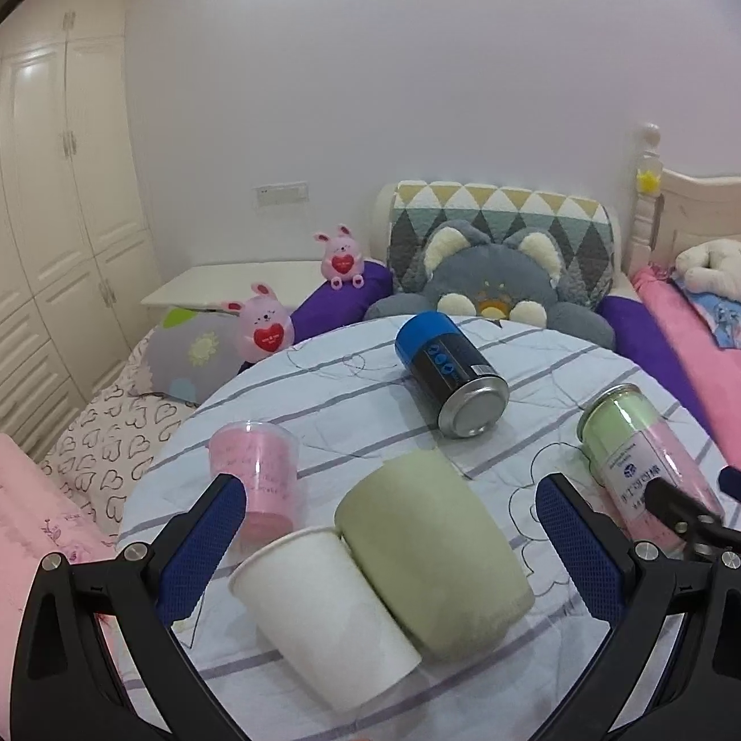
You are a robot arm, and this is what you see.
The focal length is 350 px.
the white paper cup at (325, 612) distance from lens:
5.1 in.
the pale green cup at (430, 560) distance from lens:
5.8 in.
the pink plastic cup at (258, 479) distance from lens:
7.9 in.
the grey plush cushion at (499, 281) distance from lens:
31.6 in.
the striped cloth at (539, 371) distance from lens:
13.5 in.
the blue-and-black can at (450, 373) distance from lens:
10.4 in.
